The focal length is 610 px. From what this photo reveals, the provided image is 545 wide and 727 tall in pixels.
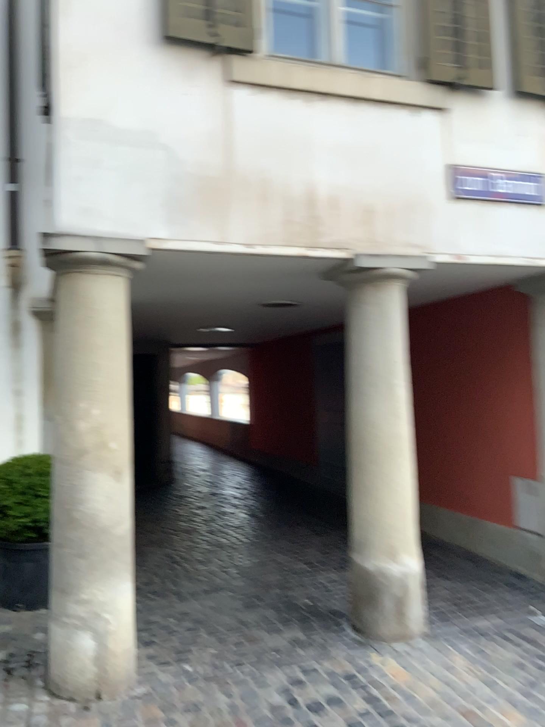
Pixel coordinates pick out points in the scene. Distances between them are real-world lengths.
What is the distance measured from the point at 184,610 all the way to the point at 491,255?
297 cm

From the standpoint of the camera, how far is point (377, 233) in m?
3.52

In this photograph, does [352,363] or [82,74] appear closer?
[82,74]

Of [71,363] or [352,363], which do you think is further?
[352,363]

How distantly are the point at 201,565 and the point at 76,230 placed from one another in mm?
2882

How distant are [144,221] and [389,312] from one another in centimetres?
149

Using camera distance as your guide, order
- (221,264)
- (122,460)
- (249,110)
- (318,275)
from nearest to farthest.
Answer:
(122,460)
(249,110)
(221,264)
(318,275)

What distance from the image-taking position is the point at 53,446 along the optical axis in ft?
9.88

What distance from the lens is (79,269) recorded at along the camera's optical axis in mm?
3020

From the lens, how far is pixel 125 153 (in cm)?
308

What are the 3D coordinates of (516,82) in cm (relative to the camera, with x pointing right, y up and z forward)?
(158, 176, 389)

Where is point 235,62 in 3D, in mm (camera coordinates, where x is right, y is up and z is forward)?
(-194, 1591, 3287)

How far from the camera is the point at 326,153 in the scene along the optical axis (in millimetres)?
3459

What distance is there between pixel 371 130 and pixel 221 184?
1.00 metres

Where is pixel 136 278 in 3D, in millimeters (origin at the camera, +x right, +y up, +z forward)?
(-899, 514, 4027)

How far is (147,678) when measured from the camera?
10.1 feet

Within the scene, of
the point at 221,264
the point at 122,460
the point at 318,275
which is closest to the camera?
the point at 122,460

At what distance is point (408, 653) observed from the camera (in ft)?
10.9

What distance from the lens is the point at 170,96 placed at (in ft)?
10.4

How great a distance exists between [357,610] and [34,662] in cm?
180

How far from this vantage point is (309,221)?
339cm

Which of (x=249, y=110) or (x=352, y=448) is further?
(x=352, y=448)

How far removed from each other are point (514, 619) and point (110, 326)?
10.0 ft
